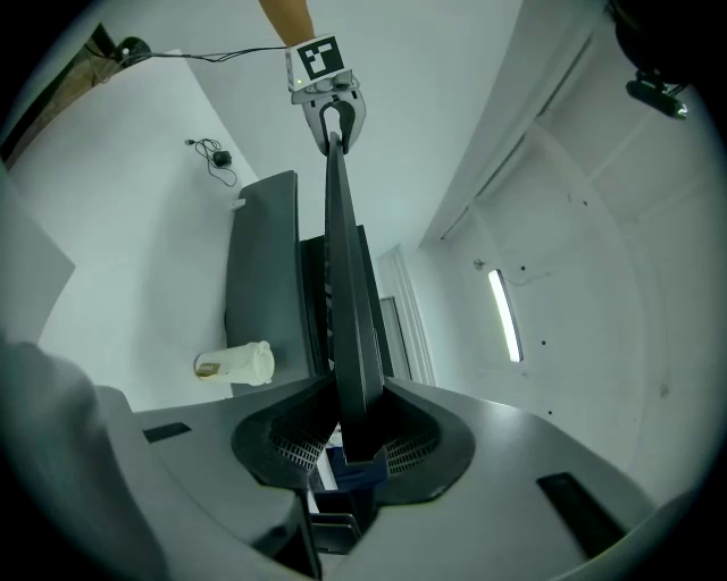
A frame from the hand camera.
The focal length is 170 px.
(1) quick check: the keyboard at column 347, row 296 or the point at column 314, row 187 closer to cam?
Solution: The keyboard at column 347, row 296, I think.
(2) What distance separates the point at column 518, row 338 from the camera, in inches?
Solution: Around 66.0 inches.
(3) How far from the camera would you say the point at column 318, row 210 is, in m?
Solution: It's about 1.956 metres away.
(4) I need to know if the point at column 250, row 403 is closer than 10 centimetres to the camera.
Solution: yep
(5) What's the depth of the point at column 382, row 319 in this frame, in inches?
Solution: Estimated at 21.4 inches.
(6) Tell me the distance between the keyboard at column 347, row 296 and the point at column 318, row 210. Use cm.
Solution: Best guess: 215.8 centimetres.
